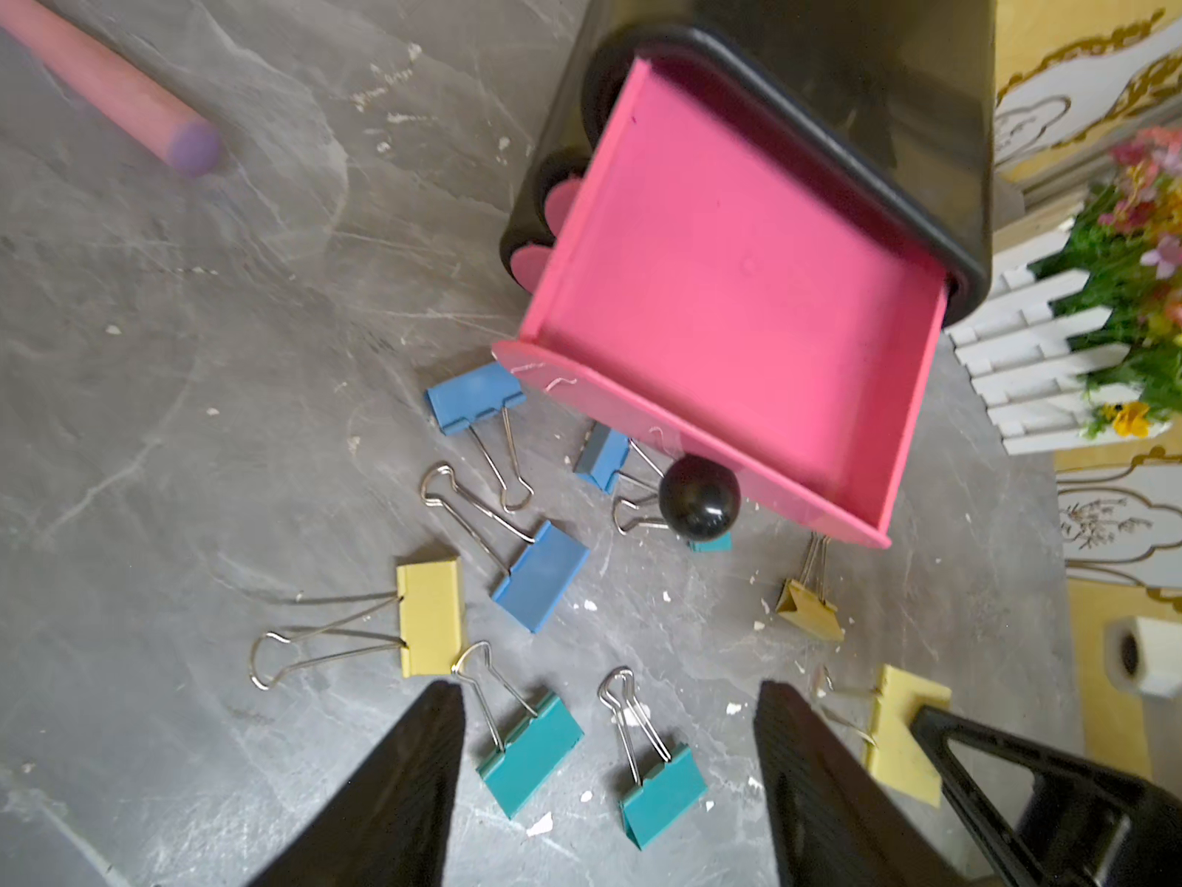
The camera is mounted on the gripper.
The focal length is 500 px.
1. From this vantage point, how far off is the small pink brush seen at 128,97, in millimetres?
Depth: 216 millimetres.
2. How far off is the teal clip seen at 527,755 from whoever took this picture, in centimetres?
Somewhere near 25.3 centimetres.
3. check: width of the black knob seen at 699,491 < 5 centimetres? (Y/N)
Y
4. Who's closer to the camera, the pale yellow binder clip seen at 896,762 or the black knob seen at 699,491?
Looks like the black knob.
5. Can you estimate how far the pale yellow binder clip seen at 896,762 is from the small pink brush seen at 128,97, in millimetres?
Somewhere around 456 millimetres.
